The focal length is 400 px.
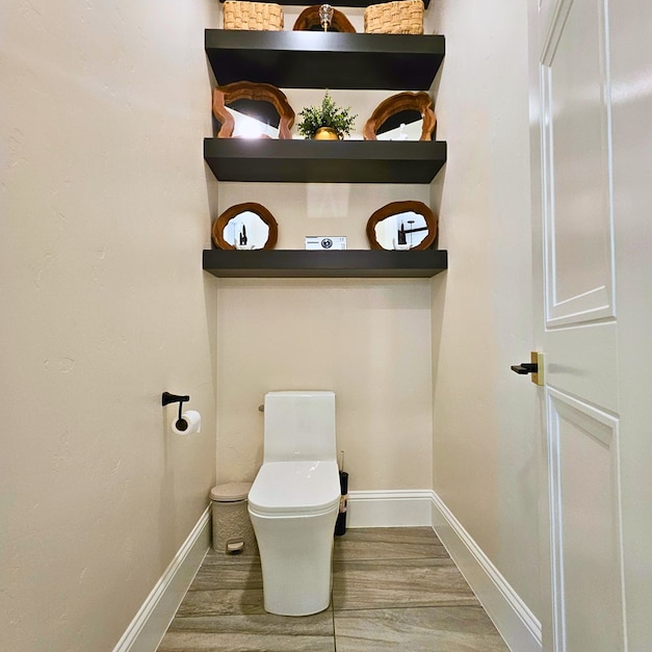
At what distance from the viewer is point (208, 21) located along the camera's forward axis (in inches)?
78.2

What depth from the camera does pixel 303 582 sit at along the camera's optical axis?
5.02 ft

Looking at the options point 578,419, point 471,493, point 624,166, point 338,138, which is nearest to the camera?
point 624,166

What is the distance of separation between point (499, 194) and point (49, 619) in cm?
171

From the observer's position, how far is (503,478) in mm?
1389

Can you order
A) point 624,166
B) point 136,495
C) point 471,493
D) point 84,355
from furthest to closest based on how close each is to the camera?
1. point 471,493
2. point 136,495
3. point 84,355
4. point 624,166

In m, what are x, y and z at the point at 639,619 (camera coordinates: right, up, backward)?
(0.45, -0.42, -0.58)

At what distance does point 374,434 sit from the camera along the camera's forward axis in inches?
89.6

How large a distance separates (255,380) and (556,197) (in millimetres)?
1738

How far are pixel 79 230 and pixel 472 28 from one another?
5.51ft

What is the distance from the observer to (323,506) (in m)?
1.49

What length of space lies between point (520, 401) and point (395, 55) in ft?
5.81

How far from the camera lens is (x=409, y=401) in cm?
228

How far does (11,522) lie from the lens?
2.45ft

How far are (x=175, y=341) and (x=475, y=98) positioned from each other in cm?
154

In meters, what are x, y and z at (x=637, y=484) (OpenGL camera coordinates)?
(0.45, -0.23, -0.59)

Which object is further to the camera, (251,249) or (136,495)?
(251,249)

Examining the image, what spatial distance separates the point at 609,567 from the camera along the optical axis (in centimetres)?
68

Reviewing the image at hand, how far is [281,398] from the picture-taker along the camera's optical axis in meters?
2.10

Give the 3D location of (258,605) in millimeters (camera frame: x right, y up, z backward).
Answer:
(-267, -1104, -1588)

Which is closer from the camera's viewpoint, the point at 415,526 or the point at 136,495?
the point at 136,495

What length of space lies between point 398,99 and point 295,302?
1.23 metres
